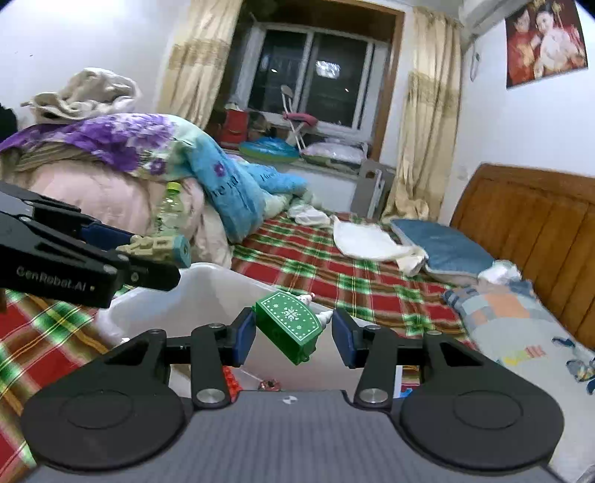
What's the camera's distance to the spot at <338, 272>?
77.9 centimetres.
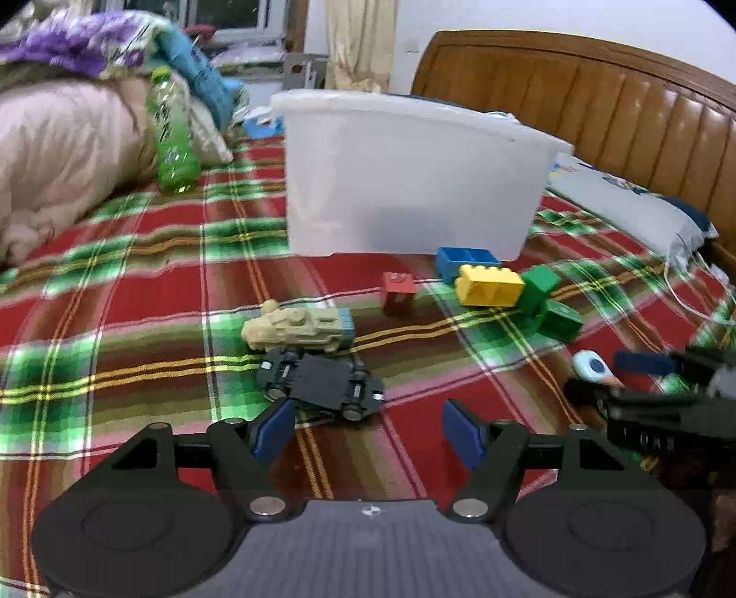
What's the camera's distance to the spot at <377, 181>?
25.2 centimetres.
